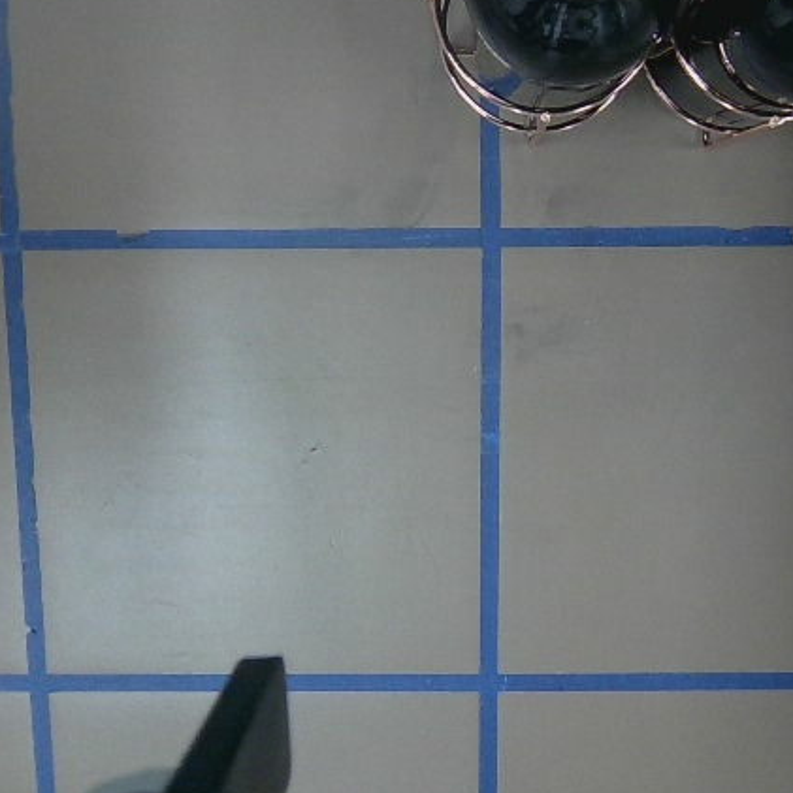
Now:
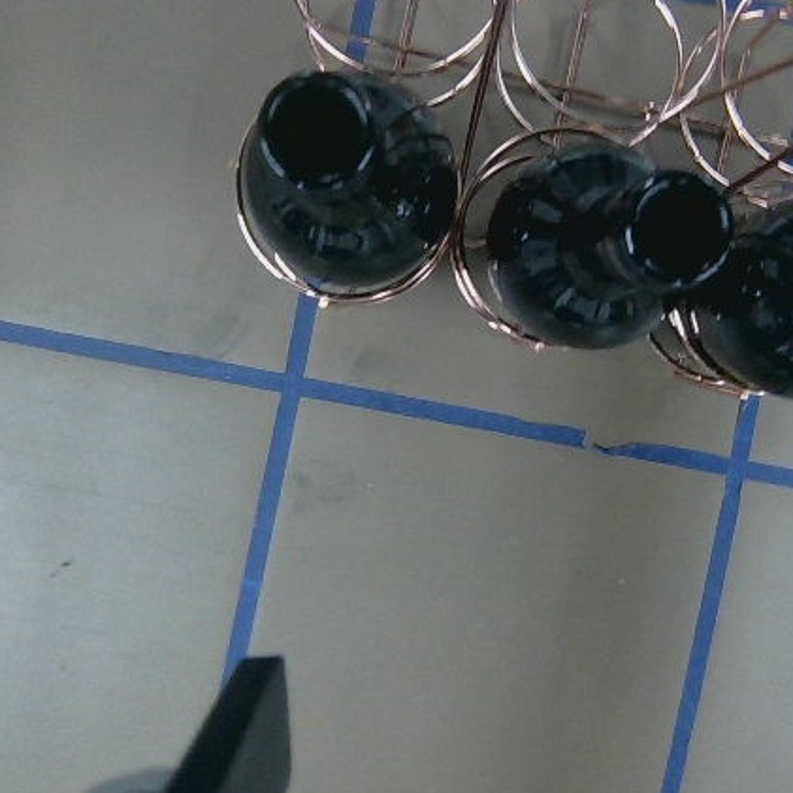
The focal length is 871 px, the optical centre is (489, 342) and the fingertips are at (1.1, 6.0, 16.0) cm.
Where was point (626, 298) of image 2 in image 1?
out of view
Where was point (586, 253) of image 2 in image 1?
out of view
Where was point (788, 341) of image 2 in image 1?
out of view
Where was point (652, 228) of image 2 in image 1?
out of view
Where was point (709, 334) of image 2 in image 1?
out of view
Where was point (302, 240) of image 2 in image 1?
[535, 39]
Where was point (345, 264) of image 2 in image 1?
[577, 58]
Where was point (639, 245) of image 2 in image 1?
out of view
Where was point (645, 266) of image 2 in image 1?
out of view
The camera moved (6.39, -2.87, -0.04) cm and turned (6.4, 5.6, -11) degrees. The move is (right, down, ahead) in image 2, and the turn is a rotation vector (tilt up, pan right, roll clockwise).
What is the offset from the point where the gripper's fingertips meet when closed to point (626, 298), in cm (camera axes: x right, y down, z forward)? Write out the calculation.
Same point in image 1: out of view, so can't triangulate
Estimated depth ≈ 28.4 cm
Right of the camera = (x - centre x) · depth / focal length = (626 - 489) · 28.4 / 871 = 4.5 cm
Down from the camera = (y - centre y) · depth / focal length = (298 - 342) · 28.4 / 871 = -1.4 cm
From the fingertips = (right, down, depth) - fingertips = (4.5, -1.4, 28.4) - (1.1, 6.0, 16.0) = (3.4, -7.4, 12.4) cm
Is that point where the fingertips would close? no
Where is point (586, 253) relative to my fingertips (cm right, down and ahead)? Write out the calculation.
Same point in image 1: out of view, so can't triangulate
Estimated depth ≈ 25.7 cm
Right of the camera = (x - centre x) · depth / focal length = (586 - 489) · 25.7 / 871 = 2.9 cm
Down from the camera = (y - centre y) · depth / focal length = (253 - 342) · 25.7 / 871 = -2.6 cm
From the fingertips = (right, down, depth) - fingertips = (2.9, -2.6, 25.7) - (1.1, 6.0, 16.0) = (1.8, -8.6, 9.7) cm
Is that point where the fingertips would close? no
